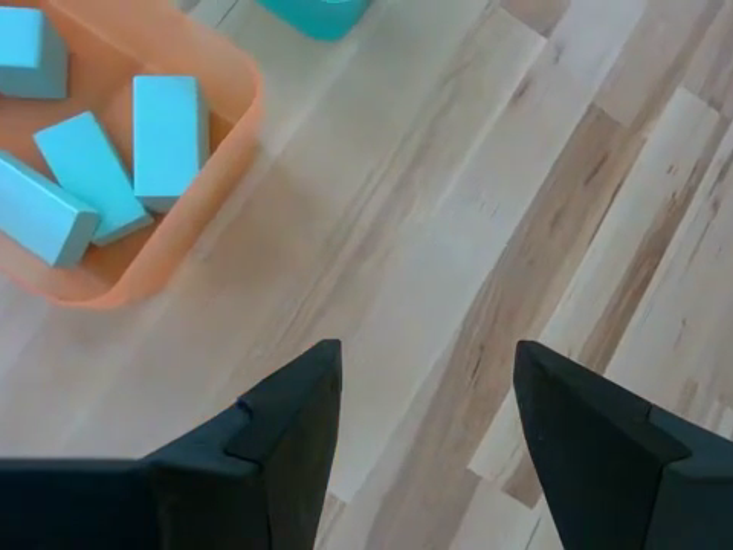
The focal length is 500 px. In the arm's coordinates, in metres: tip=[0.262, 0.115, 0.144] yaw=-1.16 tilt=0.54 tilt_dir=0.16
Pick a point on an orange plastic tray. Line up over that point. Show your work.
Orange plastic tray: at (132, 37)
Spot straight below the gripper: (369, 366)
Error right in the image ≈ -0.128 m
Error up in the image ≈ 0.168 m
Image right, in the arm's axes = (cos(yaw), sin(yaw)) = (cos(-1.16), sin(-1.16)) = (0.399, -0.917)
Image up, in the arm's axes = (-sin(yaw), cos(yaw)) = (0.917, 0.399)
Move = error right × image right + error up × image up = -0.128 × (0.399, -0.917) + 0.168 × (0.917, 0.399) = (0.103, 0.184) m
Goal = tip + move = (0.262, 0.115) + (0.103, 0.184) = (0.365, 0.299) m
Length of the move = √(0.103² + 0.184²) = 0.211 m
Lined up already (within 0.02 m)? 0.211 ≥ 0.02, so no
